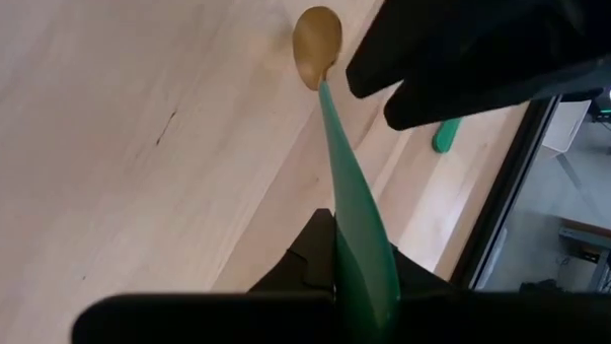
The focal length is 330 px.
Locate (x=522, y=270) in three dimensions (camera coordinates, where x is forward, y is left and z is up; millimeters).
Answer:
(2272, -1491, -676)

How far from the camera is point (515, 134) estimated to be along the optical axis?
37.3 centimetres

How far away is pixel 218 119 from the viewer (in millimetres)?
192

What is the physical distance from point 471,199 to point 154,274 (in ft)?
1.012

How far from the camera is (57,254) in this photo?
159 millimetres

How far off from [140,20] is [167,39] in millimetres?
15

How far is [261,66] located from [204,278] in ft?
0.447

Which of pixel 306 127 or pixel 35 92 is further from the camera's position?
pixel 306 127

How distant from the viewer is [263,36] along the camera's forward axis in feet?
0.655

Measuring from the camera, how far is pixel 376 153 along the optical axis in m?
0.264

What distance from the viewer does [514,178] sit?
357mm

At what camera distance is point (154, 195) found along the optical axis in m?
0.179

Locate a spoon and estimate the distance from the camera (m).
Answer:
[318,43], 0.161 m

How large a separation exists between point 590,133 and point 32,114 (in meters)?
3.311

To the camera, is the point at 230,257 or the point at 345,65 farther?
the point at 345,65

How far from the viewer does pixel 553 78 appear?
0.287ft

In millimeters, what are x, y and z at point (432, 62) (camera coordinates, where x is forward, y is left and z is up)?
(84, -32, 28)
